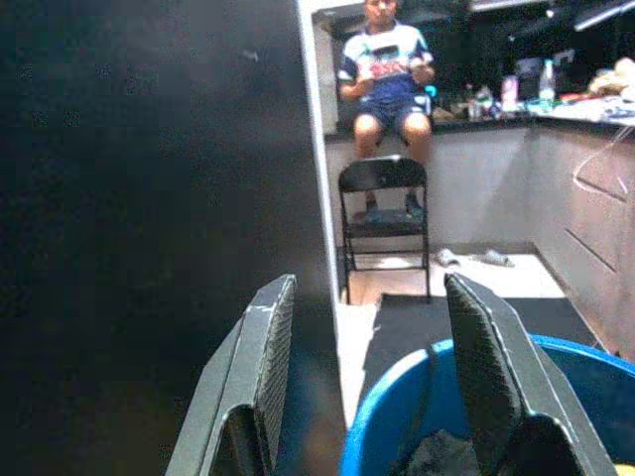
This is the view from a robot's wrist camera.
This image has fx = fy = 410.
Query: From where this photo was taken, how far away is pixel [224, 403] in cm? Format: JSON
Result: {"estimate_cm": 6.7}
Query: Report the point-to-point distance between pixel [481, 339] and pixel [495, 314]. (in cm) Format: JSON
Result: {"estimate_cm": 0.7}
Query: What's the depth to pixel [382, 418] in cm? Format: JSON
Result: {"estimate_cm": 33.8}
